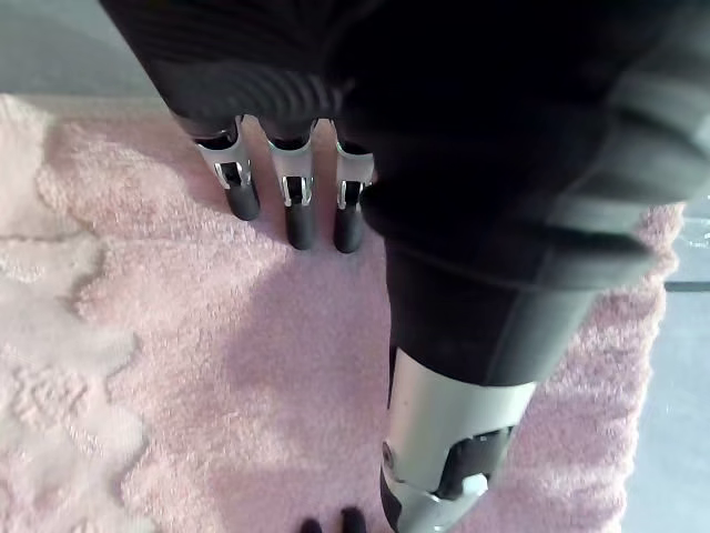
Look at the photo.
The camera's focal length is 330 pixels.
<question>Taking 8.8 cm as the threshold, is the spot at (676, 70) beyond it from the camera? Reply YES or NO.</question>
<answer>NO</answer>
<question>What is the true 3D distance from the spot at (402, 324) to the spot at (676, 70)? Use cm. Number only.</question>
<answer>5.5</answer>
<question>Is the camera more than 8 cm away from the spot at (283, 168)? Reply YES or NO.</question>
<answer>YES</answer>
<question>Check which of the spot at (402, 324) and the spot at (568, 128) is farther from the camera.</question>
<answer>spot at (402, 324)</answer>
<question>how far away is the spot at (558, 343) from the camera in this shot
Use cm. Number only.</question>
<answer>6.3</answer>
